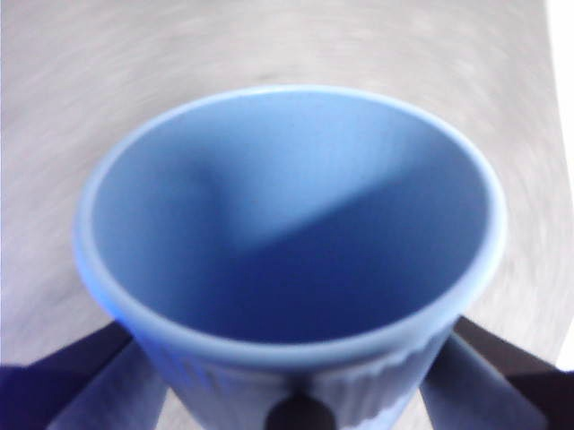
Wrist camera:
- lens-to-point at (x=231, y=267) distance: 0.124 m.
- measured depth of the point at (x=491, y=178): 0.073 m.
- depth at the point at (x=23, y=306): 0.167 m.
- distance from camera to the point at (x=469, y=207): 0.077 m.
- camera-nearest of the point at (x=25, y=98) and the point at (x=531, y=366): The point at (x=531, y=366).
